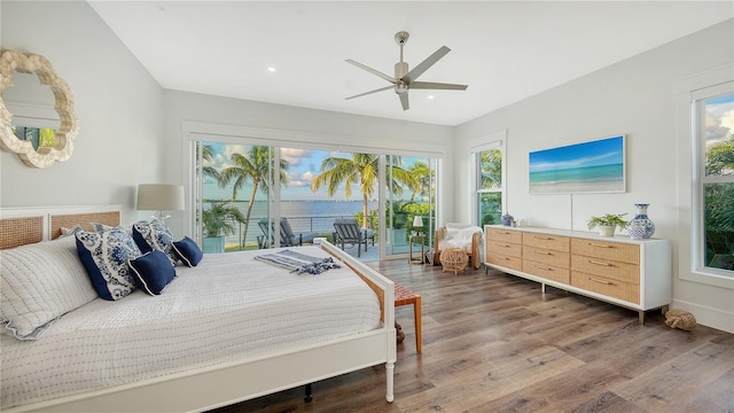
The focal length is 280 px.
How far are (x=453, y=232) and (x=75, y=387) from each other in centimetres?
485

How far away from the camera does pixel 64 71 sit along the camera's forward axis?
203 centimetres

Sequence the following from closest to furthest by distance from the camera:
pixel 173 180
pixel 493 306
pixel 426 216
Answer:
pixel 493 306 < pixel 173 180 < pixel 426 216

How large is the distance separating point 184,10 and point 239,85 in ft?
4.80

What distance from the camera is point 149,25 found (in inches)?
99.7

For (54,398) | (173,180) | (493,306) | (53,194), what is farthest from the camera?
(173,180)

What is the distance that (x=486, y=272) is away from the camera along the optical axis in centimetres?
443

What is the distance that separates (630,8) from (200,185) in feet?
17.2

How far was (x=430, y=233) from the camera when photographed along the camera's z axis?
5.91 m

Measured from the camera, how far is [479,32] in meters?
2.61

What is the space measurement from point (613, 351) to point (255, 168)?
4731mm

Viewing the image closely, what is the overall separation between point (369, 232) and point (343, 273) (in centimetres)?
342

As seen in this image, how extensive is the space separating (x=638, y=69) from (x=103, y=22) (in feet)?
17.4

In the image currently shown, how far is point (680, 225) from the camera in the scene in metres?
2.75

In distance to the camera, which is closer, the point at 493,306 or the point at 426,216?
the point at 493,306

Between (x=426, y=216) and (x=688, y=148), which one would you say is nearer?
(x=688, y=148)

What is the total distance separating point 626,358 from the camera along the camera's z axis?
83.0 inches

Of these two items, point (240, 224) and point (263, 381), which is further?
point (240, 224)

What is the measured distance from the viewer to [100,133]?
241cm

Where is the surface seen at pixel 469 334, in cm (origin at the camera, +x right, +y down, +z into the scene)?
(90, 112, 246)

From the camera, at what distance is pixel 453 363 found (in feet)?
6.70

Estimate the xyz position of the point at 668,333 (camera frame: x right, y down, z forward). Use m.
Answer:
(2.68, 1.13, 2.49)

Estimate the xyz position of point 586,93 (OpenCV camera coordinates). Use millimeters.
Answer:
(2778, -1429, 3535)
